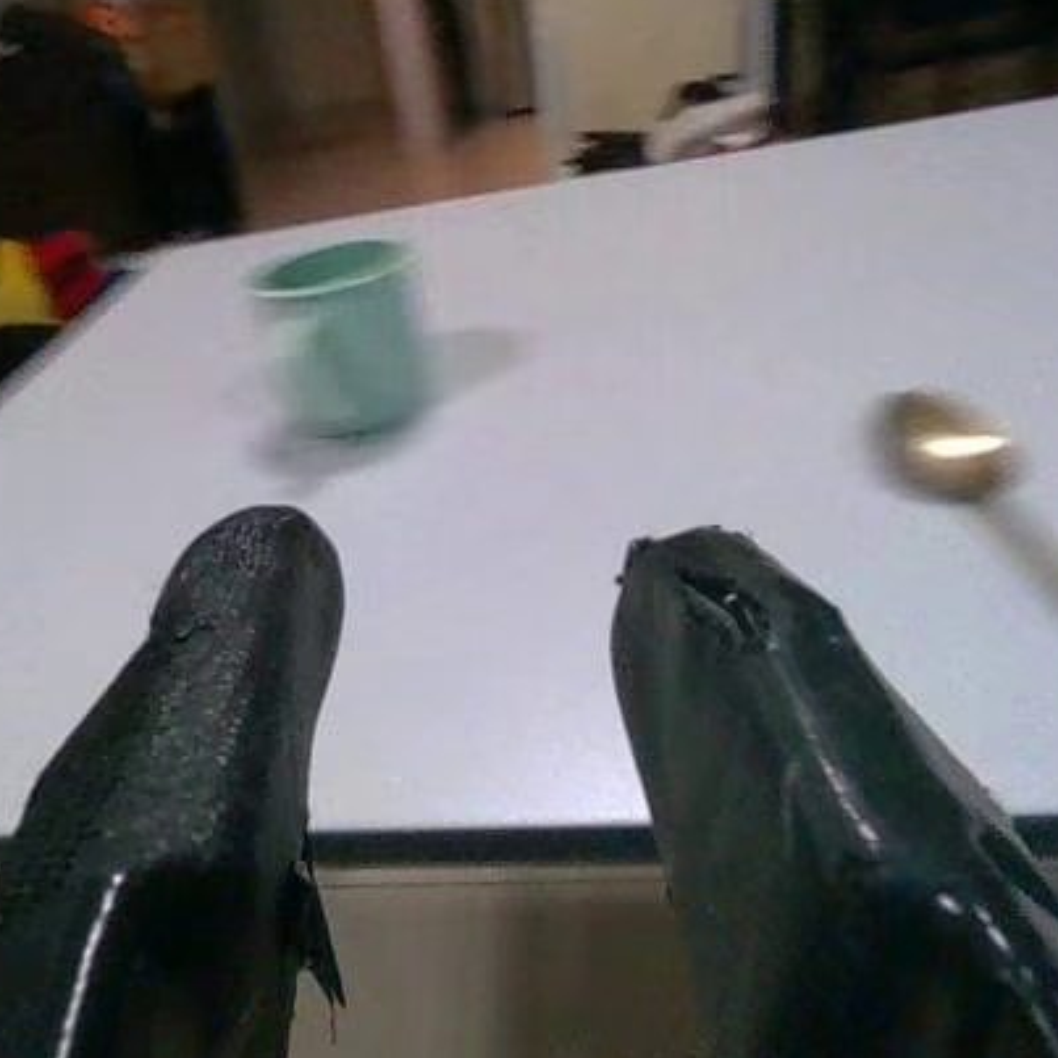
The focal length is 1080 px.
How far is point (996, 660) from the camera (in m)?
0.307
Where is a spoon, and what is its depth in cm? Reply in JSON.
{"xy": [1009, 523], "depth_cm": 35.8}
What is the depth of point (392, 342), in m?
0.499
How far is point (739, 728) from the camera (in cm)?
7.2
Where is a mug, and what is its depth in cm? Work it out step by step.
Position in the image: (342, 337)
Opposite edges: (279, 355), (420, 327)
Span in the image = √((420 - 279)² + (355 - 327)²) = 144 px
Real span ≈ 6.9 cm
Distance from the camera = focal length · real span / span in the image = 1080 · 6.9 / 144 = 51.8 cm
